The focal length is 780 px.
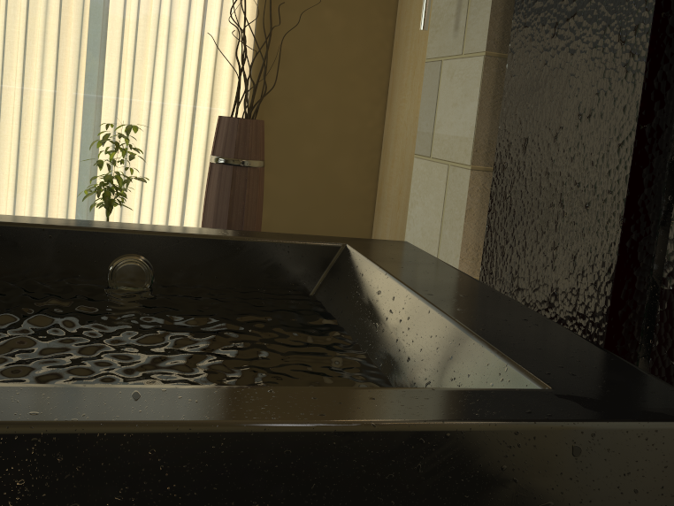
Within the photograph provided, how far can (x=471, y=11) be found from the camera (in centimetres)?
217

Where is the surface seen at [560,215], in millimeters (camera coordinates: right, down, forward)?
(488, -82, 1697)

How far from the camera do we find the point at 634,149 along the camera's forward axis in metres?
1.46

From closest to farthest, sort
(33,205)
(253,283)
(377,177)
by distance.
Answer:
(253,283) < (33,205) < (377,177)

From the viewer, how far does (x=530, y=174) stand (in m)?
1.83

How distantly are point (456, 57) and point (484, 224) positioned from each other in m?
0.50

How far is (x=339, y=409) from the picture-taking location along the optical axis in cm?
74

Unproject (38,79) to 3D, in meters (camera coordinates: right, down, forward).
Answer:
(-1.33, -0.78, 3.50)

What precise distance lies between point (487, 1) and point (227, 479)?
5.60 ft

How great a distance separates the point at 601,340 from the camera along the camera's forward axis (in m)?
1.53

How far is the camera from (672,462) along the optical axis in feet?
2.65

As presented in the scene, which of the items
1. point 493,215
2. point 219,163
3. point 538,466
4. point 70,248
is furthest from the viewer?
point 219,163

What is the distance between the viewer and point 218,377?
3.72ft

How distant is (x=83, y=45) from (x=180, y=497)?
3200mm

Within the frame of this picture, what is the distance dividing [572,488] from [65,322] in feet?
2.84

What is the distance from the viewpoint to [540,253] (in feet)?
5.81

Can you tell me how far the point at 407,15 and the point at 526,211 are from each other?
2.14 m

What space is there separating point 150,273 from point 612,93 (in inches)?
39.1

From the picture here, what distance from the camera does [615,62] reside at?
1522 millimetres

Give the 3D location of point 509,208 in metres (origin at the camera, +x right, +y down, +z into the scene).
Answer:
(0.43, -0.11, 1.93)

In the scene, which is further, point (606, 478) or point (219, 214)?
point (219, 214)

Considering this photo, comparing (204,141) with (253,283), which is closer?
(253,283)

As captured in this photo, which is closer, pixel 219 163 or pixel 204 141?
pixel 219 163
